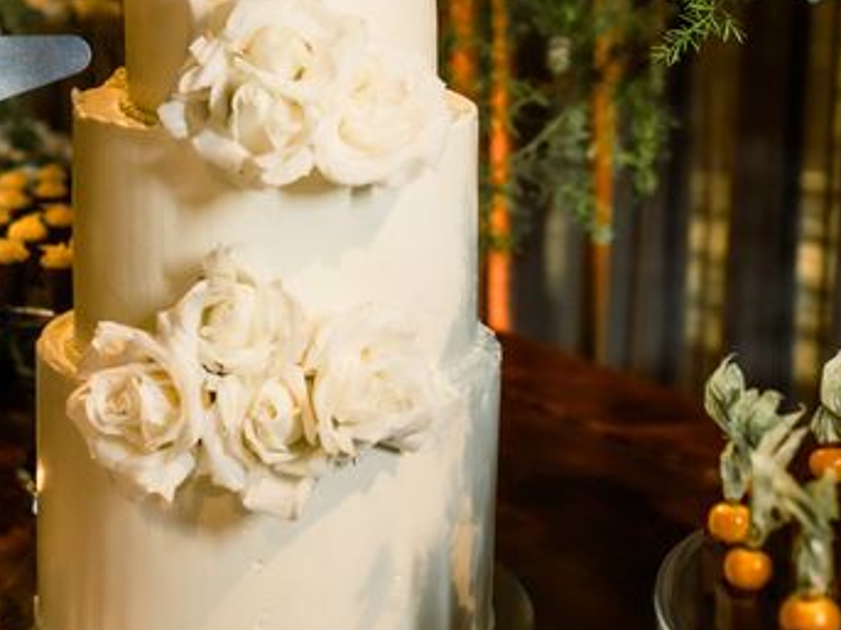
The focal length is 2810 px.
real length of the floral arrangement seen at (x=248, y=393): 0.6 feet
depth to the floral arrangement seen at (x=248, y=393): 4.2 feet
